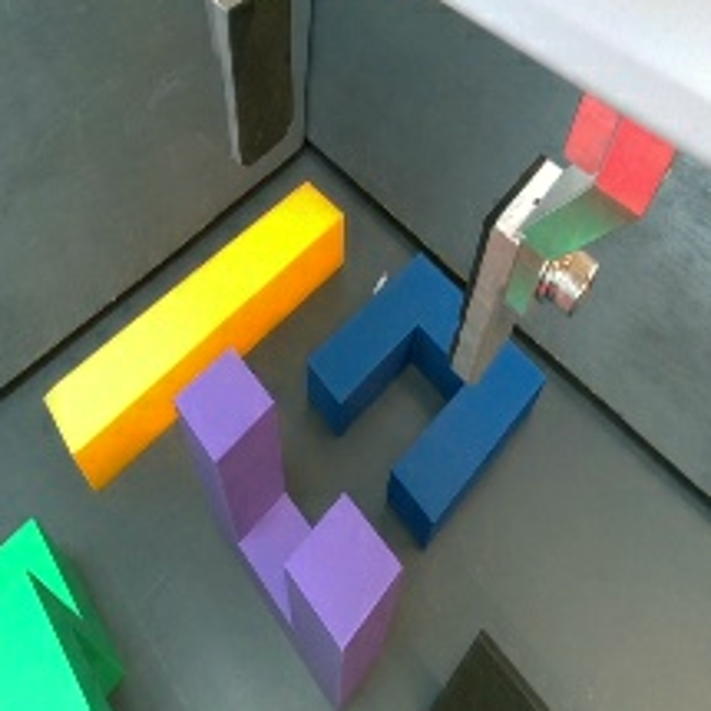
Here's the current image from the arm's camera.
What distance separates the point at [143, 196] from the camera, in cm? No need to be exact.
About 35 cm.
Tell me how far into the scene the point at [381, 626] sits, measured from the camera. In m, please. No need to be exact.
About 0.21 m.
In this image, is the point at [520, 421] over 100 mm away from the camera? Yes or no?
Yes.
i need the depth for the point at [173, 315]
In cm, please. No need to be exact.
About 30 cm.
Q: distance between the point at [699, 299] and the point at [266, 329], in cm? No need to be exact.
About 25 cm.
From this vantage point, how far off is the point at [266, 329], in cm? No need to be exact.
About 34 cm.
